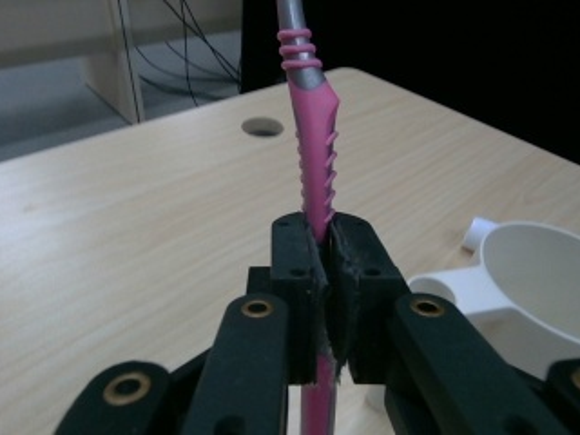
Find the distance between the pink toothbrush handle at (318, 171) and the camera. Approximately 9.4 centimeters.
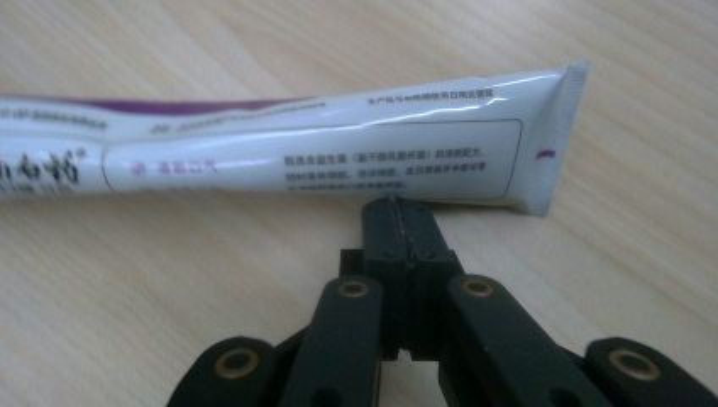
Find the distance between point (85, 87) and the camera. Approximately 13.0 centimeters.
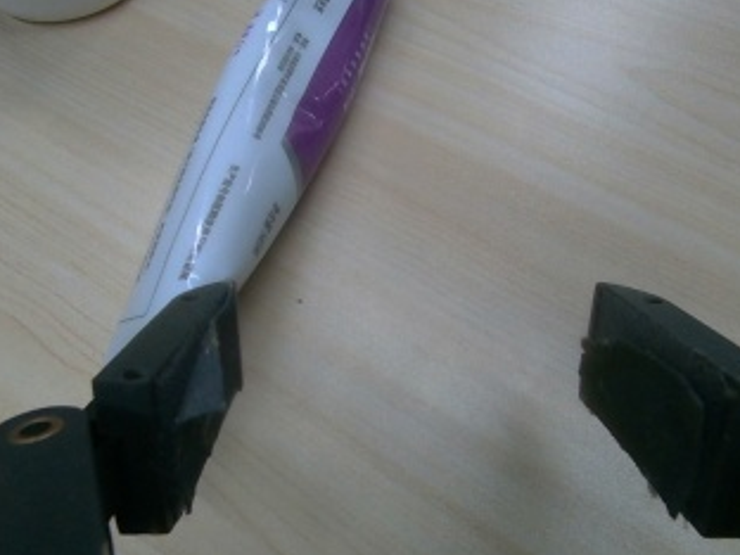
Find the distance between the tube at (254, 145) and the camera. Approximately 13.1 centimeters.
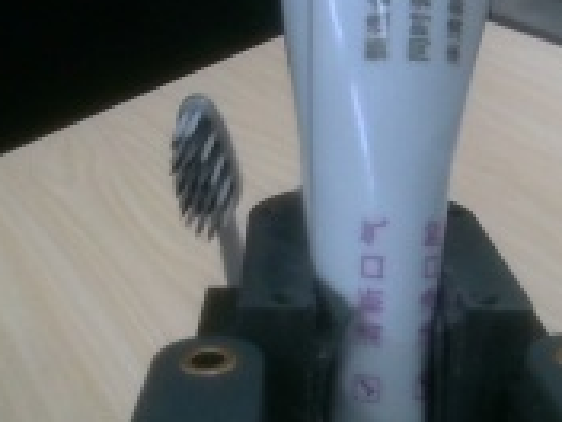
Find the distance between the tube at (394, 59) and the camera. Approximately 6.9 centimeters.
